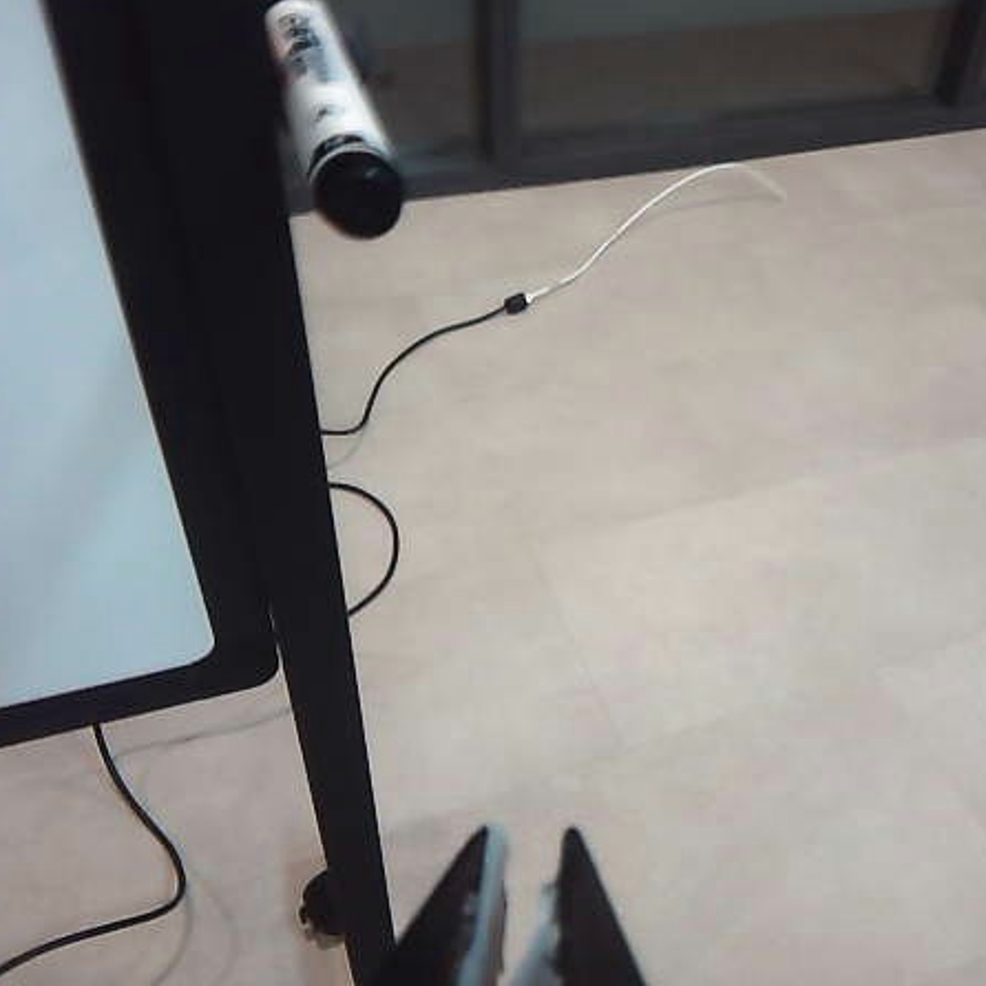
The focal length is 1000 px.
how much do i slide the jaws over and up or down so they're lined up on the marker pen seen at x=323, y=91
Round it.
5 cm left, 4 cm up
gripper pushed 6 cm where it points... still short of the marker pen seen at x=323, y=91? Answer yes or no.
Yes
